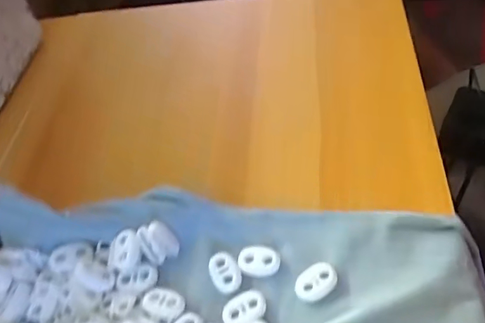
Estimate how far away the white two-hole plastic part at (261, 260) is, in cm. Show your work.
Edges: (237, 261), (280, 261)
Physical size ~ 2.3 cm
Apparent size = 280 - 237 = 43 px
Focal length ~ 470 px
Distance from the camera = focal length * physical size / apparent size = 470 * 2.3 / 43 = 25.1 cm
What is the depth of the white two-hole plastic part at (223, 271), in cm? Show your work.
Edges: (225, 252), (225, 294)
Physical size ~ 2.3 cm
Apparent size = 294 - 252 = 42 px
Distance from the camera = focal length * physical size / apparent size = 470 * 2.3 / 42 = 25.7 cm
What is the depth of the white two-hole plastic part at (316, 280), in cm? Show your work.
Edges: (296, 296), (335, 270)
Physical size ~ 2.4 cm
Apparent size = sqrt((335 - 296)**2 + (296 - 270)**2) = 47 px
Distance from the camera = focal length * physical size / apparent size = 470 * 2.4 / 47 = 24.0 cm
